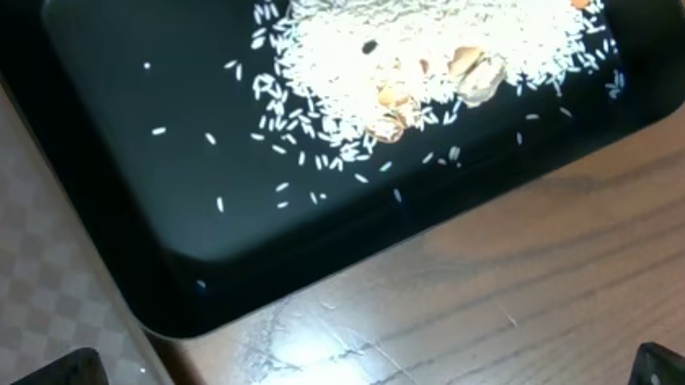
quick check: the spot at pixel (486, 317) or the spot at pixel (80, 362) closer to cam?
the spot at pixel (80, 362)
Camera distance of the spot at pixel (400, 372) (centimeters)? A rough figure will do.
28 cm
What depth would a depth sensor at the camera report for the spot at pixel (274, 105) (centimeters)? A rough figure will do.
26 cm
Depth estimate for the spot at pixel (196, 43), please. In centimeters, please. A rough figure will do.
26 cm
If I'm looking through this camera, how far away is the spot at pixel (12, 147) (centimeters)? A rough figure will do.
27 cm
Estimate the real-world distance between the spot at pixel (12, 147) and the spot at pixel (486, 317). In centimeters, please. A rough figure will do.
26 cm
